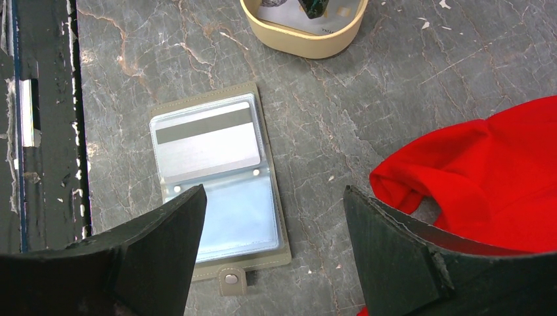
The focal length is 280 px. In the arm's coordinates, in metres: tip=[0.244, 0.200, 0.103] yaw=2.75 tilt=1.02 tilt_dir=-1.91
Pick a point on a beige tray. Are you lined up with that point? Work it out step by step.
Beige tray: at (291, 41)
Spot straight below the gripper: (284, 193)
Error right in the picture ≈ 0.008 m
Error up in the picture ≈ 0.120 m
Picture right, in the arm's axes = (cos(yaw), sin(yaw)) = (cos(2.75), sin(2.75)) = (-0.924, 0.382)
Picture up, in the arm's axes = (-sin(yaw), cos(yaw)) = (-0.382, -0.924)
Move = error right · picture right + error up · picture up = 0.008 · (-0.924, 0.382) + 0.120 · (-0.382, -0.924) = (-0.053, -0.108) m
New position = tip + move = (0.244, 0.200) + (-0.053, -0.108) = (0.191, 0.092) m
Distance to move = √((-0.053)² + (-0.108)²) = 0.120 m
Lined up (within 0.02 m)? 0.120 ≥ 0.02, so no
